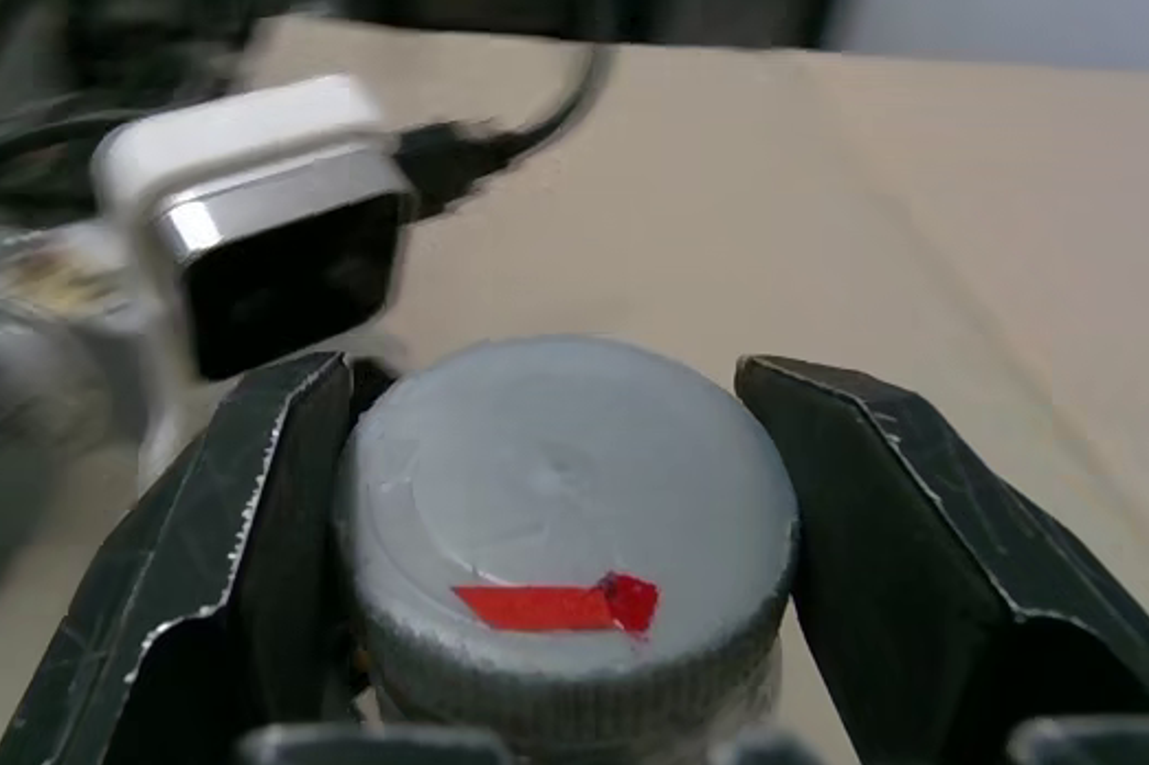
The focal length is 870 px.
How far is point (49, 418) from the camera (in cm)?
21.5
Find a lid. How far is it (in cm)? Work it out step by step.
Location: (556, 500)
Opposite edges: (341, 491), (786, 607)
Span in pixels = sqrt((786 - 341)^2 + (607 - 491)^2) = 460 px
Real span ≈ 4.0 cm
Depth = focal length * real span / span in pixels = 870 * 4.0 / 460 = 7.6 cm
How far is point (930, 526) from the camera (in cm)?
6.3
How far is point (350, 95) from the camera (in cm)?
15.2
